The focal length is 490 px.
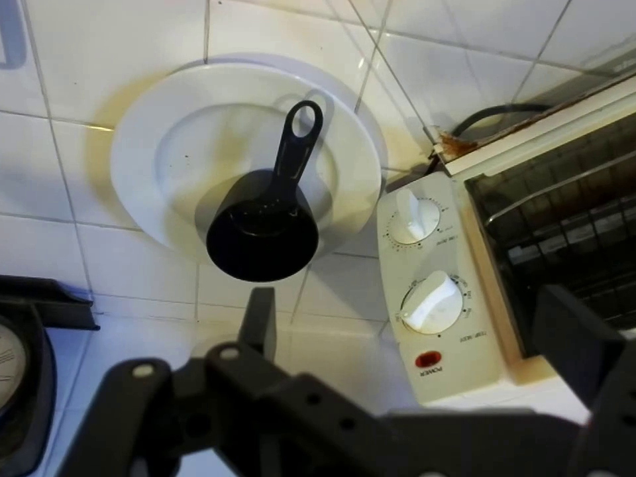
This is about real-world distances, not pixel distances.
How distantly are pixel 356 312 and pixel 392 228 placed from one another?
0.703 feet

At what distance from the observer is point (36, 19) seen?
0.31 m

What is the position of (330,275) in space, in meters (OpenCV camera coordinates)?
(0.013, 0.039, 0.509)

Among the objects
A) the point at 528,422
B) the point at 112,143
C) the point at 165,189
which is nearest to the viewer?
the point at 528,422

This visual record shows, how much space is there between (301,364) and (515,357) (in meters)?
0.41

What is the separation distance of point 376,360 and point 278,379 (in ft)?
1.84

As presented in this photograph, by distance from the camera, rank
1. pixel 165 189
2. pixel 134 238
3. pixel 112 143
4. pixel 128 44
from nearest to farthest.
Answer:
1. pixel 128 44
2. pixel 112 143
3. pixel 165 189
4. pixel 134 238

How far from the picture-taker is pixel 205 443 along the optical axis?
116mm

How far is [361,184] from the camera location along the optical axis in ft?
1.28

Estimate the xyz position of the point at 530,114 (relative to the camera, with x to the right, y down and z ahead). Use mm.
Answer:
(158, -92, 362)

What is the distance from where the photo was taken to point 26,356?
457 mm

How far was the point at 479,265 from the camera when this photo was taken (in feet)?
1.04

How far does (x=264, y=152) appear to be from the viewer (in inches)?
14.95

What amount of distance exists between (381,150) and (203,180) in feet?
0.48

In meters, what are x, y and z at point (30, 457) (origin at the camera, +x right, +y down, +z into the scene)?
(-0.256, 0.195, 0.431)

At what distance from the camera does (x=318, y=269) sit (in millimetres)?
502

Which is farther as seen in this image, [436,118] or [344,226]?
[344,226]

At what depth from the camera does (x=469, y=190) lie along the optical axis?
1.196 feet

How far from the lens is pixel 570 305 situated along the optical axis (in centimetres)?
14.0

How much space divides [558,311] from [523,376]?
0.430 ft

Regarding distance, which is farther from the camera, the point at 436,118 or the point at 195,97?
the point at 436,118

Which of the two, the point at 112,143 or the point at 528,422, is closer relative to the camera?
the point at 528,422

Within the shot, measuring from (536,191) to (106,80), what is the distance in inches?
12.35
